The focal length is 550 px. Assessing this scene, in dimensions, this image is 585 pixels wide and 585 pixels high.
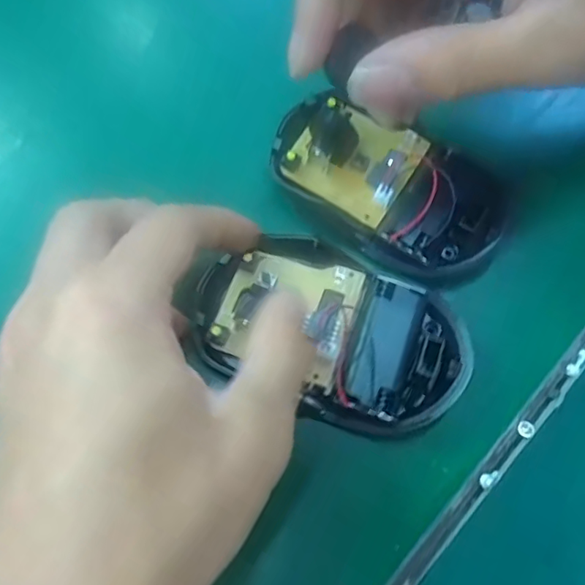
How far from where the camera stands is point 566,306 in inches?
8.77

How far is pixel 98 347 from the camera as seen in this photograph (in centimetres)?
12.1

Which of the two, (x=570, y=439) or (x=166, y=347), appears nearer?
(x=166, y=347)

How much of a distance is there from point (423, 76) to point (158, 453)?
4.99 inches

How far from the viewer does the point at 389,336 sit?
0.639 ft

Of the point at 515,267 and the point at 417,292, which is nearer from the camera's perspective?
the point at 417,292

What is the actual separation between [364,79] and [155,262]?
0.081 m

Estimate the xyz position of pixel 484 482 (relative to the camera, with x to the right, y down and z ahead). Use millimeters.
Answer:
(68, 68, 193)

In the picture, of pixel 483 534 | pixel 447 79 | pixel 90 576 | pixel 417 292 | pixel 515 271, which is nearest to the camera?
pixel 90 576

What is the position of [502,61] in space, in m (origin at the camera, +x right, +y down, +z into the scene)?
(0.059, -0.065, 0.156)

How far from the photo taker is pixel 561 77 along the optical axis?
0.524 ft

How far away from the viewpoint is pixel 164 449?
0.391 feet

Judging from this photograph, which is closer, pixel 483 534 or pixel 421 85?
pixel 421 85

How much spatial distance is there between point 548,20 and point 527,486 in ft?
0.655

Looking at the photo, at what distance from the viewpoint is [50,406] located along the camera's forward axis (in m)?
0.125

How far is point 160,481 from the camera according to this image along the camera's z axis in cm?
11.7

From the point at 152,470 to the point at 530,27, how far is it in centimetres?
14.8

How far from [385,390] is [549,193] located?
0.121 m

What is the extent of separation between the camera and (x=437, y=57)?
0.158 meters

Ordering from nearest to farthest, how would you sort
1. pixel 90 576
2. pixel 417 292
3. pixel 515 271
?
pixel 90 576 < pixel 417 292 < pixel 515 271

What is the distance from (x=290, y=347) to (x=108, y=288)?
2.01 inches

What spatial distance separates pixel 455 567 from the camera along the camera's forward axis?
0.241m

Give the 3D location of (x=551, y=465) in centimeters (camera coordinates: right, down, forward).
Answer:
(12.2, 8.1, 25.5)
